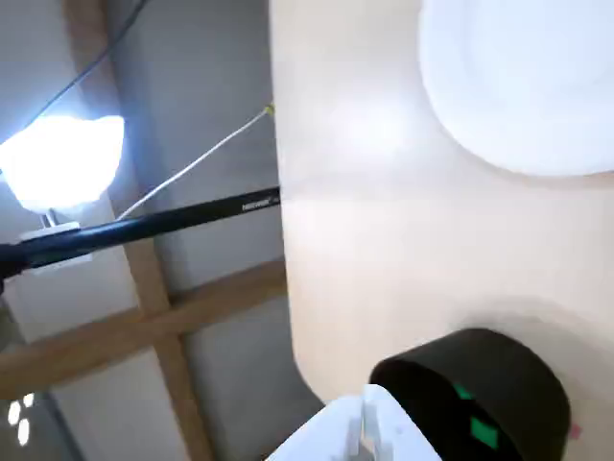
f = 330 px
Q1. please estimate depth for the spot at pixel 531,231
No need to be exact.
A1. 21 cm

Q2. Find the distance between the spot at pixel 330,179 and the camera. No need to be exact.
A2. 35 cm

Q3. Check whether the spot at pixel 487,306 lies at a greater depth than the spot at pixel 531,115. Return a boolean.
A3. true

